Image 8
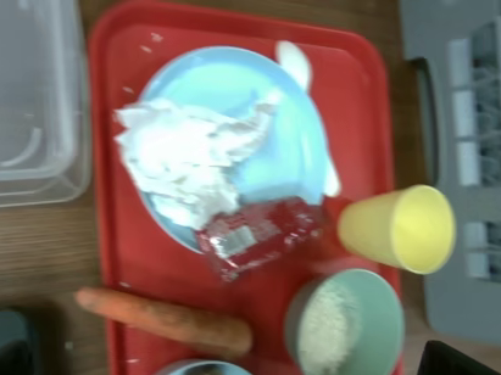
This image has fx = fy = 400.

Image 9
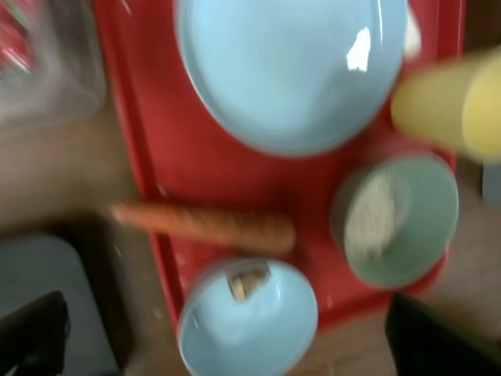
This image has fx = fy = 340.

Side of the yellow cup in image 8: right.
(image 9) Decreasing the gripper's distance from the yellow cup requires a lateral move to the right.
